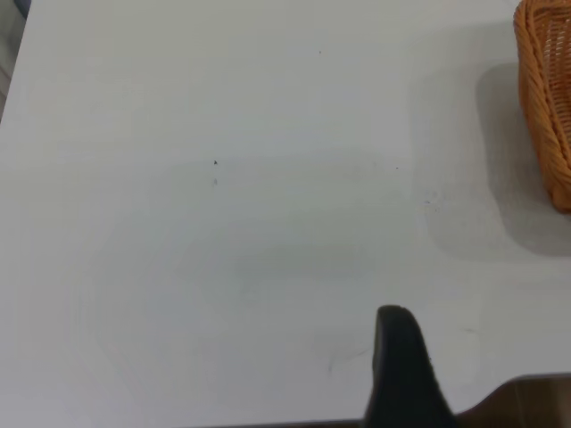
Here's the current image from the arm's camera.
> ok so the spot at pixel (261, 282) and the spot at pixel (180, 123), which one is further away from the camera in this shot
The spot at pixel (180, 123) is further away.
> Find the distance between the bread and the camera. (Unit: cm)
The camera can't see the bread from here.
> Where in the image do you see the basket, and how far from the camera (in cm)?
(546, 107), 40.9 cm
